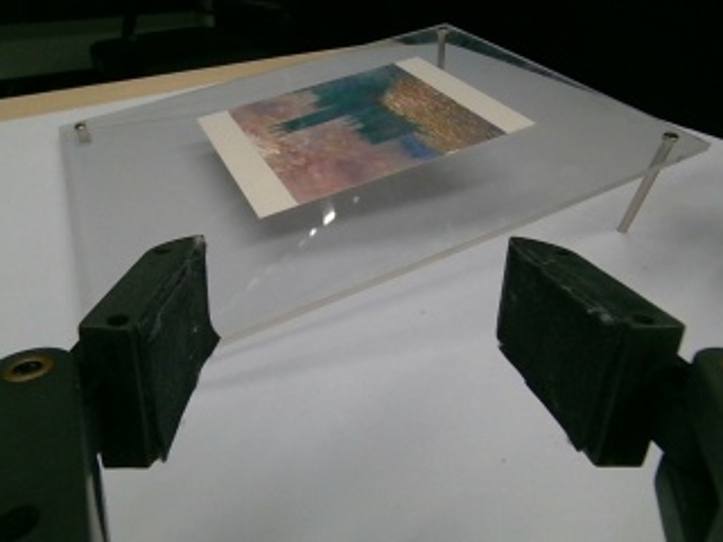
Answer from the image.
What is the true 3D distance from point (82, 353) to point (77, 64)? In centimeters, please. A rough figure will do.
=> ~175cm
What is the true 3D distance from point (281, 333) to point (53, 357)? In centimeters, please. A rough figure will do.
=> ~16cm
What is the true 3D distance from point (448, 479) to point (385, 165)? In centimeters, please. A rough figure will do.
=> ~17cm
So how far away from us is point (77, 64) in this picture? In centimeters, please. A rough figure will do.
=> ~145cm
Which one's further back, point (385, 165) or point (82, 353)?
=> point (385, 165)
Tell me if point (575, 405) is beyond 4cm from the camera. True or false?
=> true
What's the z-distance of point (281, 333) from the camera? In centimeters, please. A rough figure will do.
=> ~23cm
